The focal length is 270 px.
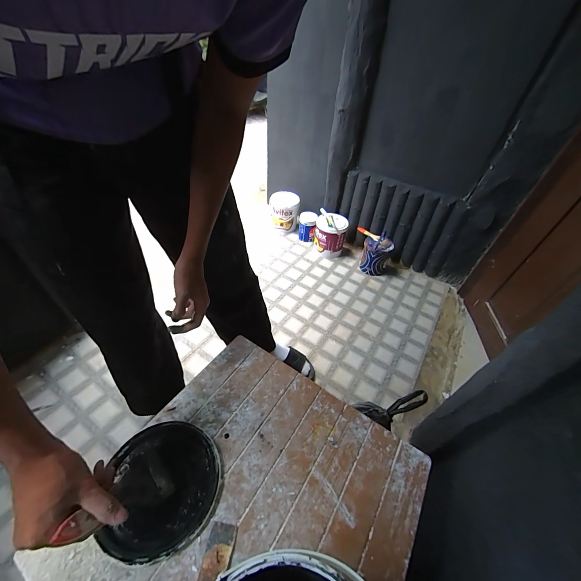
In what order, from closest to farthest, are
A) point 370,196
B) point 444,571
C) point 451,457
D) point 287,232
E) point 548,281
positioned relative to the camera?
1. point 444,571
2. point 451,457
3. point 548,281
4. point 370,196
5. point 287,232

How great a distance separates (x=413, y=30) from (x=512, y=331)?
4.439 ft

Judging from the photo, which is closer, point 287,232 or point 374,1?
point 374,1

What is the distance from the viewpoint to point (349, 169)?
4.750 ft

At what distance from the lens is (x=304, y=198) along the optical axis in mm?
1694

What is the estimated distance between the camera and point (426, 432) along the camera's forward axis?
74.3 cm

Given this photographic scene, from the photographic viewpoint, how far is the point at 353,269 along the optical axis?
1.591m

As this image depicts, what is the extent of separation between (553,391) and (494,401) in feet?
0.382

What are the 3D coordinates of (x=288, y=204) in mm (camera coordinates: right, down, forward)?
(-11, -531, 1655)

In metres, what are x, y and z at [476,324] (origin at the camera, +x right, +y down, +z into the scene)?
(0.938, 0.170, 1.356)

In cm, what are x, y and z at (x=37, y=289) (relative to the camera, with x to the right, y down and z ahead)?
(-89.5, -0.5, 95.2)

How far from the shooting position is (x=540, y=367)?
0.469 m

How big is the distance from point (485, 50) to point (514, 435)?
126.1cm

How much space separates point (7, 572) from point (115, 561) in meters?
0.605

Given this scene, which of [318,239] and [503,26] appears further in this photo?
[318,239]

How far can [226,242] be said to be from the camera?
0.602 meters

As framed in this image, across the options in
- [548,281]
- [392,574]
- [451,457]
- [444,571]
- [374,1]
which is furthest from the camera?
[374,1]

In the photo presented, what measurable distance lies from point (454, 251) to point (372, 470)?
4.155 feet

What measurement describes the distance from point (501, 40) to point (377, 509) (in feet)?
4.688

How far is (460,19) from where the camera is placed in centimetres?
103.9

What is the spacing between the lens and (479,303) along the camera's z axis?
4.437ft

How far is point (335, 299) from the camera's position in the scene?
1.403m

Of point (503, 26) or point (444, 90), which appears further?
point (444, 90)
